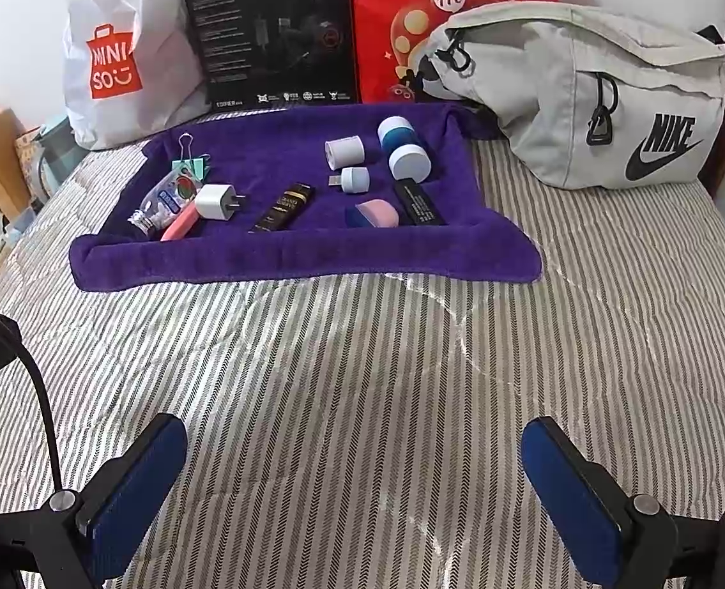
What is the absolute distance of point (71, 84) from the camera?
39.2 cm

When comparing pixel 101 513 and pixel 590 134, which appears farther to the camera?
pixel 590 134

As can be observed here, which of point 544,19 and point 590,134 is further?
point 590,134

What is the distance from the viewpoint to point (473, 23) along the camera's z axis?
0.929 feet

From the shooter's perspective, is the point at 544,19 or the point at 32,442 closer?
the point at 32,442

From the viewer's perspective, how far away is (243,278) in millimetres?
291

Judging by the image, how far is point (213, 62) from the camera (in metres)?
0.428

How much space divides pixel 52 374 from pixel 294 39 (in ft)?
1.447

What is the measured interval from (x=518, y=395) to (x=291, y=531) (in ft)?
0.510

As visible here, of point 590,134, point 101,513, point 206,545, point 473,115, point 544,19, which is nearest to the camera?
point 101,513

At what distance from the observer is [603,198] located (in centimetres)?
33.7

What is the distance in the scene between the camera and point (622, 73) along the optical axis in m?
0.256

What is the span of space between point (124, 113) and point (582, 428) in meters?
0.603

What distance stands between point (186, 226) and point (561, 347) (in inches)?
12.36

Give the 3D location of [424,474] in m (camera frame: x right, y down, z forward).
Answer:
(0.034, 0.098, 0.198)

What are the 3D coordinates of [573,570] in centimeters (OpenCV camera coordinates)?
(11.7, 15.0, 15.3)

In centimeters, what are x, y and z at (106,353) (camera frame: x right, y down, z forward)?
(-20.2, 4.6, 26.1)

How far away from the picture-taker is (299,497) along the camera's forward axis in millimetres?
194

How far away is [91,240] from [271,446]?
24.0cm

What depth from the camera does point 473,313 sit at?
26.2 centimetres

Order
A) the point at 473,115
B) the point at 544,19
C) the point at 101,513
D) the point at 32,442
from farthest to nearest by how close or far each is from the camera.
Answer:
the point at 473,115 > the point at 544,19 > the point at 32,442 > the point at 101,513

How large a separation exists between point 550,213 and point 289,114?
0.290 meters

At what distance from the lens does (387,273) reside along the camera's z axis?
11.42 inches
